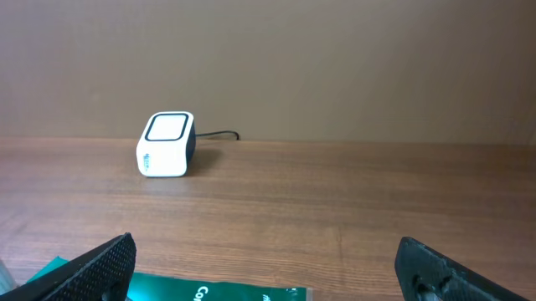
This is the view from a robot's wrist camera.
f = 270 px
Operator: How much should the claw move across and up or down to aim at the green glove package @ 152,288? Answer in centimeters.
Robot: Left 12 centimeters, down 18 centimeters.
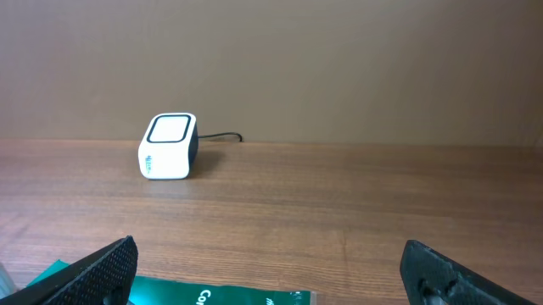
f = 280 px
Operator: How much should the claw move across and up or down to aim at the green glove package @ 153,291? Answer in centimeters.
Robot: Left 12 centimeters, down 18 centimeters.
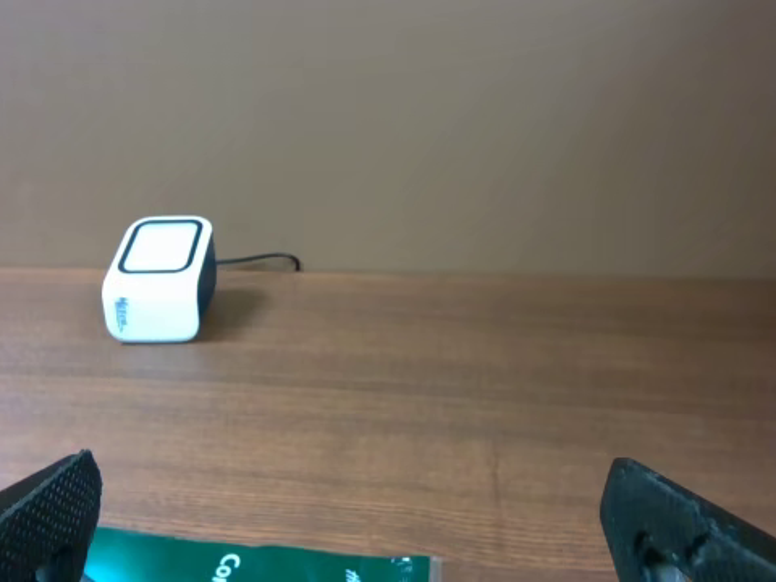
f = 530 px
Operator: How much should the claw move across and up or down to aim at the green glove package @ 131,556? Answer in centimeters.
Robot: Left 12 centimeters, down 18 centimeters.
